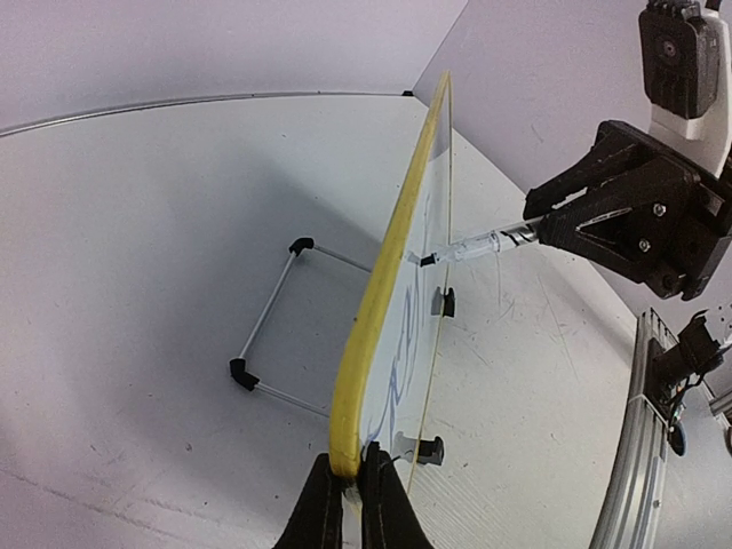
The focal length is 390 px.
Prompt: camera to the spot at pixel (x=288, y=358) distance pls
Answer in mm.
Response: around 303 millimetres

Prompt: camera to the spot at pixel (x=665, y=271) distance pls
Answer in mm.
Response: around 161 millimetres

Prompt: camera to the spot at pixel (x=80, y=414) distance pls
Answer in mm.
Response: around 199 millimetres

